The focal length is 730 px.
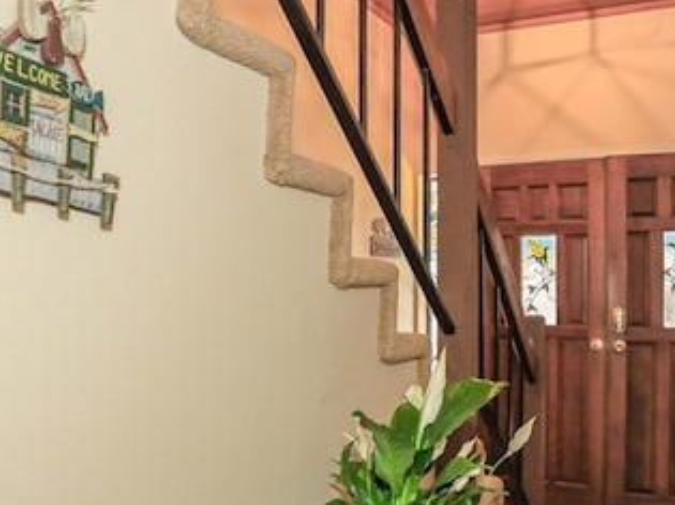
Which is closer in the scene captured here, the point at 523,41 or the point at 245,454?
the point at 245,454

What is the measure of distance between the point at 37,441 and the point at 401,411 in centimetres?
65

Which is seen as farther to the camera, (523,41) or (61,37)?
(523,41)

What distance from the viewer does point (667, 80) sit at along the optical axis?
4.05 metres

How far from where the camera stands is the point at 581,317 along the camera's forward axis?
163 inches

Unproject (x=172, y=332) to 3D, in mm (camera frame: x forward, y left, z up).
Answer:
(1236, 277, -138)

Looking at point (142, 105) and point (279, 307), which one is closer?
point (142, 105)

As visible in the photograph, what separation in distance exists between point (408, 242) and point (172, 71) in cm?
69

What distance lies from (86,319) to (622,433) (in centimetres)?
363

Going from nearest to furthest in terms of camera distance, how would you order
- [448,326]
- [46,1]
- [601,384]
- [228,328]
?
[46,1], [228,328], [448,326], [601,384]

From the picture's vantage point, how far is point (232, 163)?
139cm

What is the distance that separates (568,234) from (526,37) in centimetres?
122

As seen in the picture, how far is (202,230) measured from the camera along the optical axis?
4.32 ft

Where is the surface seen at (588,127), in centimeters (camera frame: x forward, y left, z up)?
(421, -145, 72)

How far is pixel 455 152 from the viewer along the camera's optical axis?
2.06 metres

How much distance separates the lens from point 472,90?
6.90 ft

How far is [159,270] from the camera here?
1223 mm

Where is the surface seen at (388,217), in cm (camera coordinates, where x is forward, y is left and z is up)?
(168, -12, 8)

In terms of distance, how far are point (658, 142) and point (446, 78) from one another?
2524mm

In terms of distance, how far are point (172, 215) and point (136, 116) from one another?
17 centimetres

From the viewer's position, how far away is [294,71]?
1.50 metres

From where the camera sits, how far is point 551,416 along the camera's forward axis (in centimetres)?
417

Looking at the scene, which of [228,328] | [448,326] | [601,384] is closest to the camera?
[228,328]
